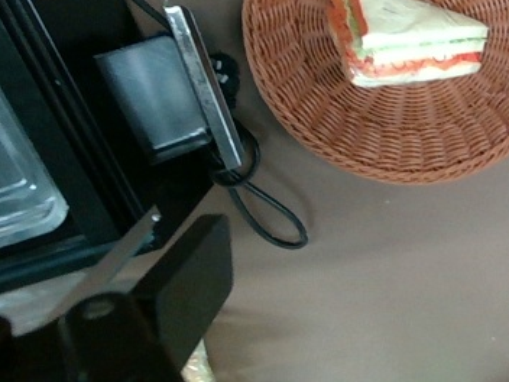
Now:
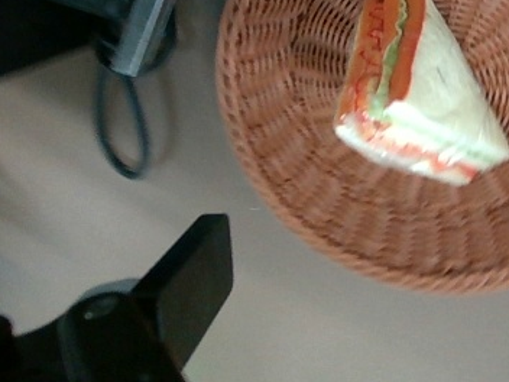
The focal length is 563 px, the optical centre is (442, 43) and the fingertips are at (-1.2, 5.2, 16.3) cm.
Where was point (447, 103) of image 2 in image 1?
[405, 21]
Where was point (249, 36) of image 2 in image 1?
[285, 92]
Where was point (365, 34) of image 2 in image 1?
[336, 29]
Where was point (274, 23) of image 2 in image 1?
[293, 75]
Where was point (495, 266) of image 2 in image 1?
out of view
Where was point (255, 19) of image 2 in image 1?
[279, 80]
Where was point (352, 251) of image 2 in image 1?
[452, 163]
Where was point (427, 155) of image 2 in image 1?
[426, 62]
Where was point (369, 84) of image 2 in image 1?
[350, 46]
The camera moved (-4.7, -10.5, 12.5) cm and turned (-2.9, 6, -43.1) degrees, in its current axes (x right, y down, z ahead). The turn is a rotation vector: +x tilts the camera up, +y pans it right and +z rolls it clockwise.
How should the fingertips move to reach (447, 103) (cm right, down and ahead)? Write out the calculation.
Match in image 1: (405, 21)
Lens distortion: small
Corrected for the turn = (405, 21) rotated by (2.9, -6, 43.1) degrees = (386, -46)
Parallax in y = -46 - 103 = -149 px
Pixels from centre = -46 - 43 = -89 px
Depth = (focal length × move down - pixels from centre × move ahead) / parallax = (563 × (-10.5) - (-89) × 12.5) / (-149) = (-5911.5 - (-1112.5)) / (-149) = -4799 / (-149) = 32.2 cm
Right of the camera = (x - centre x) × depth / focal length = (447 - 442) × 32.2 / 563 = 0.3 cm
Down from the camera = (y - centre y) × depth / focal length = (103 - 43) × 32.2 / 563 = 3.4 cm
Offset = (right, down, depth) - fingertips = (0.3, 3.4, 32.2) - (-1.2, 5.2, 16.3) = (1.5, -1.8, 15.9) cm
Between the fingers? no
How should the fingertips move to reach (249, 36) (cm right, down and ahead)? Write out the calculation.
Match in image 1: (285, 92)
Lens distortion: small
Corrected for the turn = (285, 92) rotated by (2.9, -6, 43.1) degrees = (244, -79)
Parallax in y = -79 - 36 = -115 px
Pixels from centre = -79 - 43 = -122 px
Depth = (focal length × move down - pixels from centre × move ahead) / parallax = (563 × (-10.5) - (-122) × 12.5) / (-115) = (-5911.5 - (-1525)) / (-115) = -4386.5 / (-115) = 38.1 cm
Right of the camera = (x - centre x) × depth / focal length = (249 - 442) × 38.1 / 563 = -13.1 cm
Down from the camera = (y - centre y) × depth / focal length = (36 - 43) × 38.1 / 563 = -0.5 cm
Offset = (right, down, depth) - fingertips = (-13.1, -0.5, 38.1) - (-1.2, 5.2, 16.3) = (-11.9, -5.7, 21.8) cm
Between the fingers? no
